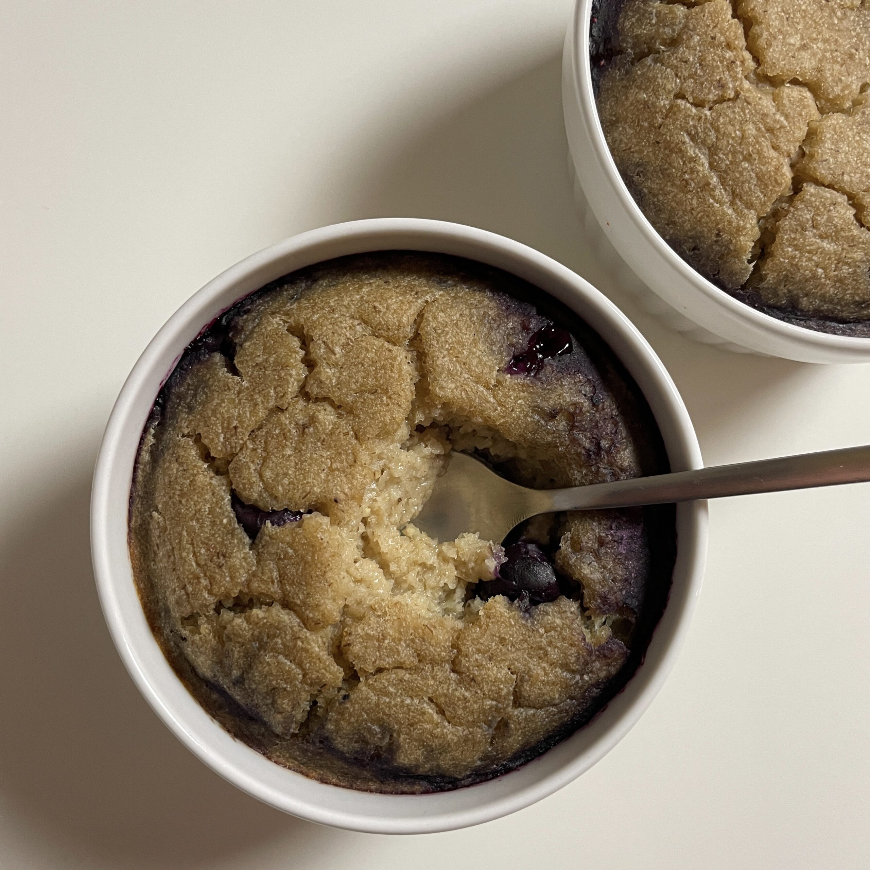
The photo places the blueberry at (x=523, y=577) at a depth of 8.2 inches.
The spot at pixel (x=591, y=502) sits 8.2 inches from the camera.
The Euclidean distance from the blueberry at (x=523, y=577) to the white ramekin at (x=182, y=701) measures 2.4 inches.
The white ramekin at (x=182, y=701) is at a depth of 8.2 inches.
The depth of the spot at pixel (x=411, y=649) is 8.0 inches.
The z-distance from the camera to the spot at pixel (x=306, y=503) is 8.0 inches.
